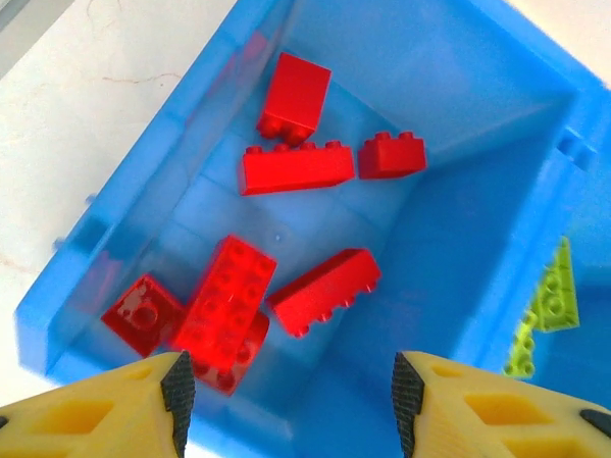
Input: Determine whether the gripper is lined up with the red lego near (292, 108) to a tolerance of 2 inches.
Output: yes
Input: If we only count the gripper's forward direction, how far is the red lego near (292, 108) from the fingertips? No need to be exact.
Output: about 16 centimetres
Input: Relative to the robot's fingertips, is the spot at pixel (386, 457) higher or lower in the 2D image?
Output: lower
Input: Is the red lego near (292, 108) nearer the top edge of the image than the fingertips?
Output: yes
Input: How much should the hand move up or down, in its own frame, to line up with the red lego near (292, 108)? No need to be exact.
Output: 3 centimetres up
